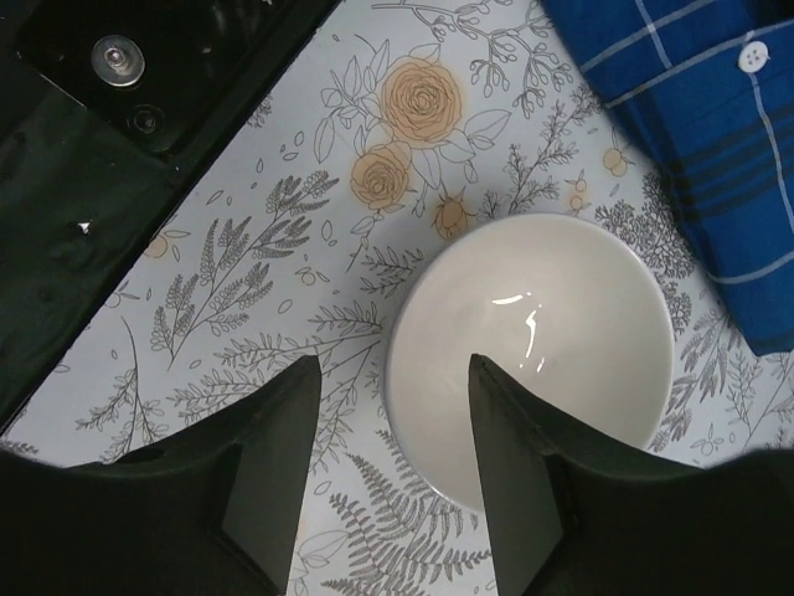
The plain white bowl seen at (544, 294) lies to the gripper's right.
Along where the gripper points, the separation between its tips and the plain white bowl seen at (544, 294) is 6.7 centimetres.
